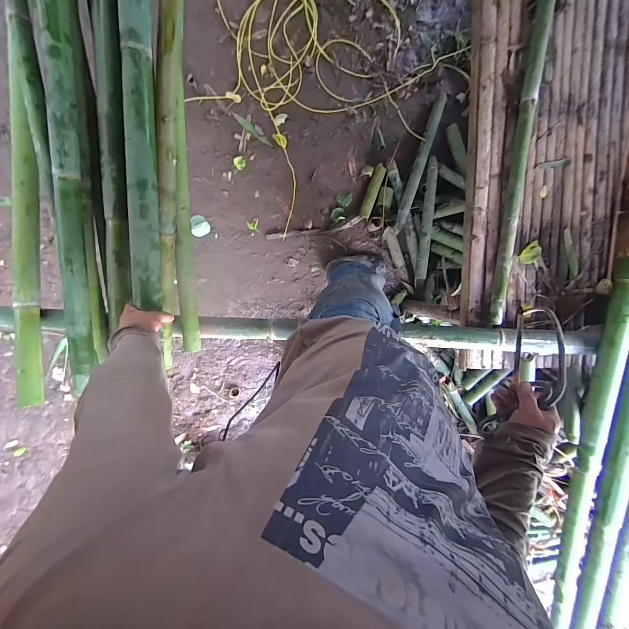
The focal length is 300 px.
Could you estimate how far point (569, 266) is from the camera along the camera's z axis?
0.84 m

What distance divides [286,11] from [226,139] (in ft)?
1.74

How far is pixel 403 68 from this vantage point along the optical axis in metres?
1.23

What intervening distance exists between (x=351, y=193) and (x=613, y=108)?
81.2 cm

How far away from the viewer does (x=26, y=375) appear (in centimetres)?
76.5

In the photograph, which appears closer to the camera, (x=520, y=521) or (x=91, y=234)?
(x=520, y=521)

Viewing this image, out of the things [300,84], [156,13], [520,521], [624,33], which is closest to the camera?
[520,521]

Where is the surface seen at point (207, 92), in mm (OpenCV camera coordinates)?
(-426, -889, 1184)

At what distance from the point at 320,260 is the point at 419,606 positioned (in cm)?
125.4

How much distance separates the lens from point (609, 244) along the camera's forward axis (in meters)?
0.81

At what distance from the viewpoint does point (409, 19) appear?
3.919 feet

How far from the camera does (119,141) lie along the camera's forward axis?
678mm

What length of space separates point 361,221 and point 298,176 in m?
0.34

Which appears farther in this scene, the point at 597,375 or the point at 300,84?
the point at 300,84

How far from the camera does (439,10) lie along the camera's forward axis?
1192mm

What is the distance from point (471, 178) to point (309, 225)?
2.238ft

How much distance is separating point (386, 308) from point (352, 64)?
47.12 inches

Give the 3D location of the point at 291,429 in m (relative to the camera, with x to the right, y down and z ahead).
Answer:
(-0.022, 0.109, 0.279)

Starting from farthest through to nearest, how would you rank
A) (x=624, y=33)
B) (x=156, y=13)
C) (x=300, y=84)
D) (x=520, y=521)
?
(x=300, y=84), (x=624, y=33), (x=156, y=13), (x=520, y=521)

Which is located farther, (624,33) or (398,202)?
(398,202)

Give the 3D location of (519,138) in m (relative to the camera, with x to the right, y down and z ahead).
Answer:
(0.530, -0.454, 0.764)

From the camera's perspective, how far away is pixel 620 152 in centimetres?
77.5

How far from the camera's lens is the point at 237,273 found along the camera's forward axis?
1.31 m
